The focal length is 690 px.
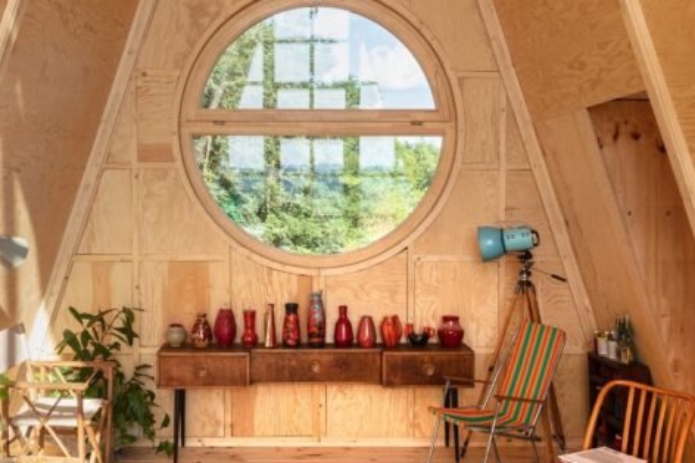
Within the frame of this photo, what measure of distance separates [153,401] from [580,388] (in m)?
3.10

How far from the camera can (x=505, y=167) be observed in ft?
16.5

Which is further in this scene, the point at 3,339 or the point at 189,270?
the point at 189,270

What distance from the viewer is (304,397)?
4957 millimetres

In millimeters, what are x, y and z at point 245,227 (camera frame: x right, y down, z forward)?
(-751, -22, 4986)

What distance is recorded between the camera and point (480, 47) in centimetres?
503

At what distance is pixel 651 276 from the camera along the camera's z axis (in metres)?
4.17

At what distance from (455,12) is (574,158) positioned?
140 centimetres

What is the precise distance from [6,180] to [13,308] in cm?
98

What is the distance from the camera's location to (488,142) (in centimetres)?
503

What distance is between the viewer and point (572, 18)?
3.71 meters

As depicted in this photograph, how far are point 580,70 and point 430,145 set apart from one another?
137 cm

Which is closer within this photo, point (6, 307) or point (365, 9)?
point (6, 307)

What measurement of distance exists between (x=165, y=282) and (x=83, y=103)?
1352 millimetres

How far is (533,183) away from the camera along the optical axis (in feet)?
16.5

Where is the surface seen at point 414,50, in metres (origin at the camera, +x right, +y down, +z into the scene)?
(0.47, -1.29, 5.04)

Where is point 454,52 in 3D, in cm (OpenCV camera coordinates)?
(76, -127, 502)

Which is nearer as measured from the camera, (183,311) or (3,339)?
(3,339)

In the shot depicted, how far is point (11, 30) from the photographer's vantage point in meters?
3.19

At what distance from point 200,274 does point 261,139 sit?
42.3 inches

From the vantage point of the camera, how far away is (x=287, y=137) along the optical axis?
4992 mm
